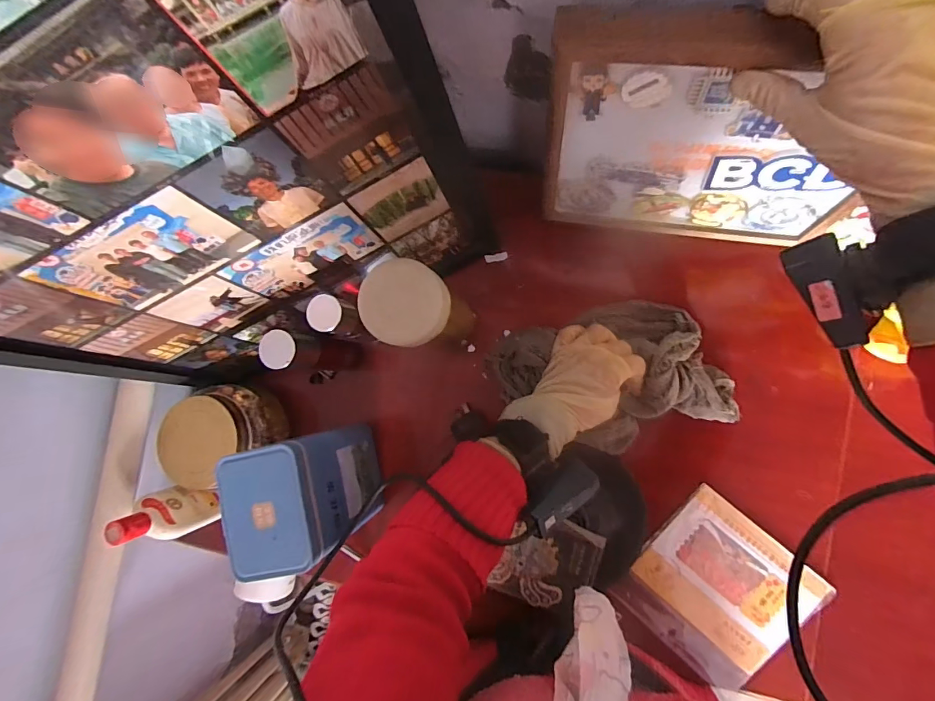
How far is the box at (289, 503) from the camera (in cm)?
42.8
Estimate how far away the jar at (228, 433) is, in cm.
48.8
